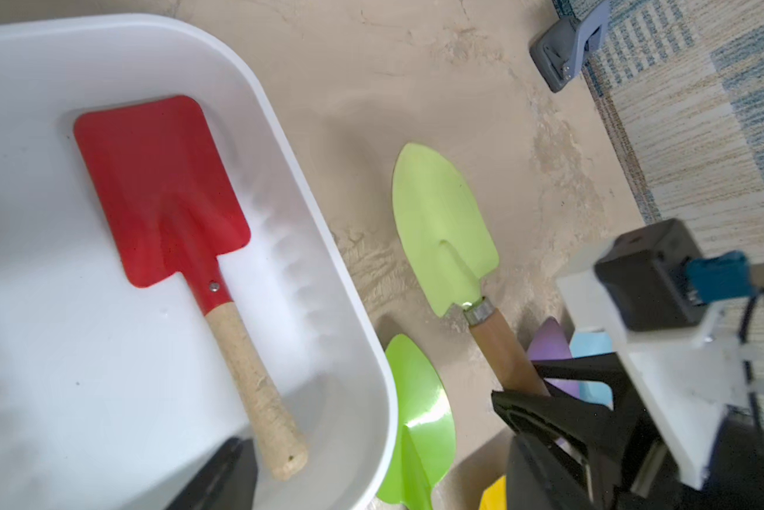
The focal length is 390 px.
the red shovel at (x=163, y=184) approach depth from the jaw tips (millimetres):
144
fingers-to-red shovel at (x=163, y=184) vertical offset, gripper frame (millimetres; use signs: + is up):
12
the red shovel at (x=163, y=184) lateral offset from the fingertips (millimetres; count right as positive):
-122
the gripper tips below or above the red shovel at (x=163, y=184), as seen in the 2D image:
below
